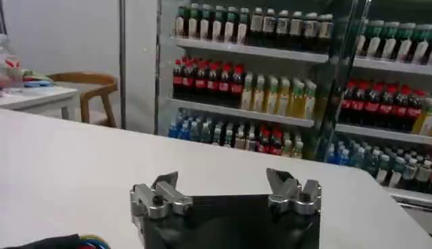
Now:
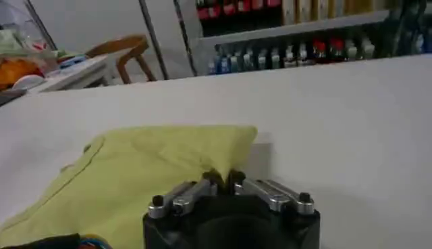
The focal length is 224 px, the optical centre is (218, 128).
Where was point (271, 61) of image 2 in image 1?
[225, 134]
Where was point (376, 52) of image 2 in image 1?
[304, 148]
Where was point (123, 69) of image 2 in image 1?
[85, 103]
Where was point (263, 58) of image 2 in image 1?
[219, 129]
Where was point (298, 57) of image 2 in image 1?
[247, 137]
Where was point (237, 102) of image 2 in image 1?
[197, 167]
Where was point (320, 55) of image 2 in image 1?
[264, 140]
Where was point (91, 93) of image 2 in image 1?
[60, 125]
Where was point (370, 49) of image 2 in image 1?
[300, 145]
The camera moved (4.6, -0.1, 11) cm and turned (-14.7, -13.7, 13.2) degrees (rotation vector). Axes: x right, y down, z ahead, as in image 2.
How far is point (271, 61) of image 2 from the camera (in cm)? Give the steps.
Same point in image 1: (225, 134)
Lens distortion: small
Corrected for the turn = (225, 134) rotated by (14.7, 13.7, -13.2) degrees = (275, 67)
Shift in y = 67 - 61 = 6 px, too small to triangulate
Depth by eye ≈ 122.7 cm
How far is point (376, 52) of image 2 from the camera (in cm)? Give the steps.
Same point in image 1: (304, 148)
Lens distortion: small
Corrected for the turn = (304, 148) rotated by (14.7, 13.7, -13.2) degrees = (372, 59)
Shift in y = 59 - 52 = 7 px, too small to triangulate
Depth by eye ≈ 105.0 cm
